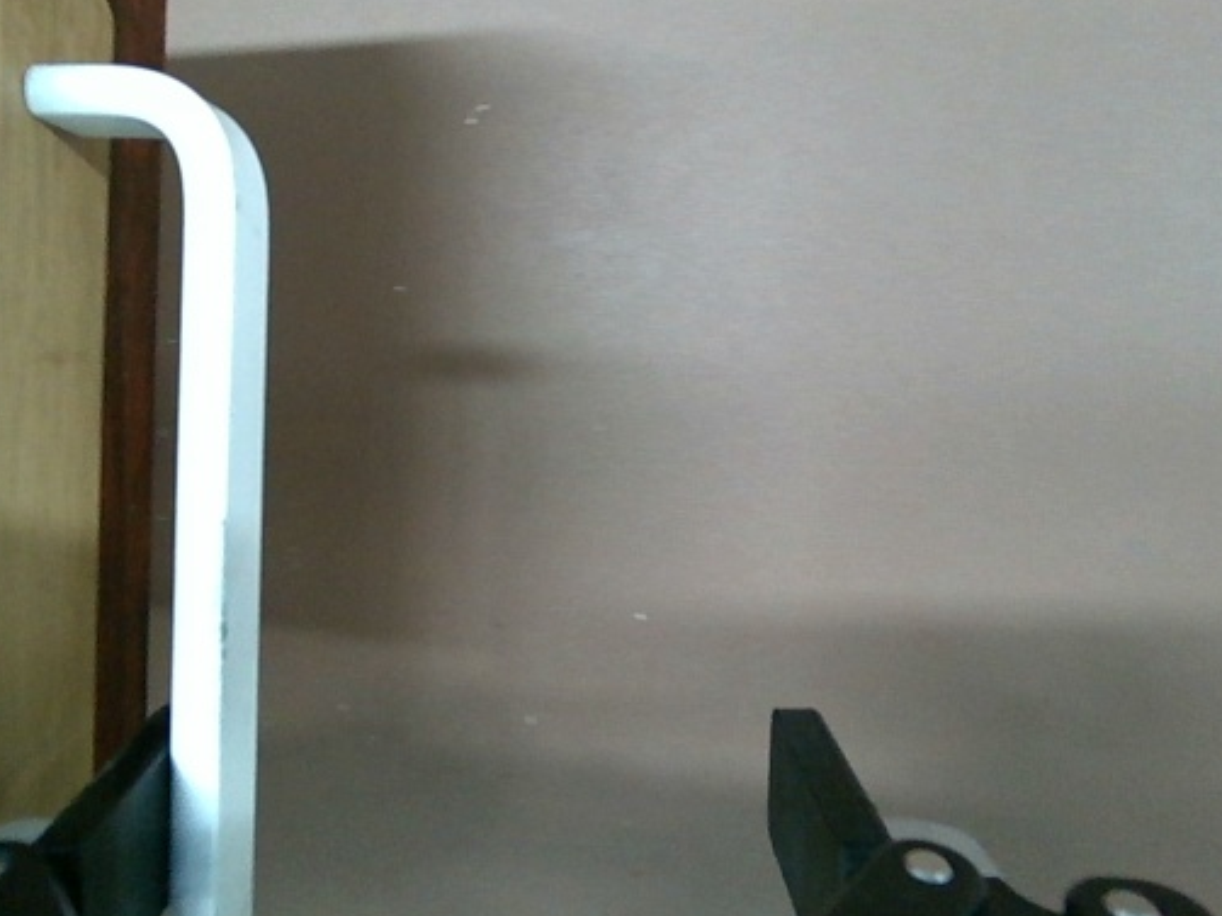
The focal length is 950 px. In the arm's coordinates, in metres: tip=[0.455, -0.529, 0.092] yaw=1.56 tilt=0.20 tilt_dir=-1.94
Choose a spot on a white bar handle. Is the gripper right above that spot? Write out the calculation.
White bar handle: at (81, 98)
Where the gripper would land: (588, 594)
Error right in the image ≈ -0.050 m
Error up in the image ≈ 0.105 m
Image right, in the arm's axes = (cos(yaw), sin(yaw)) = (cos(1.56), sin(1.56)) = (0.011, 1.000)
Image up, in the arm's axes = (-sin(yaw), cos(yaw)) = (-1.000, 0.011)
Move = error right × image right + error up × image up = -0.050 × (0.011, 1.000) + 0.105 × (-1.000, 0.011) = (-0.106, -0.049) m
New position = tip + move = (0.455, -0.529) + (-0.106, -0.049) = (0.349, -0.578) m
Length of the move = √((-0.106)² + (-0.049)²) = 0.117 m
Lined up (within 0.02 m)? 0.117 ≥ 0.02, so no
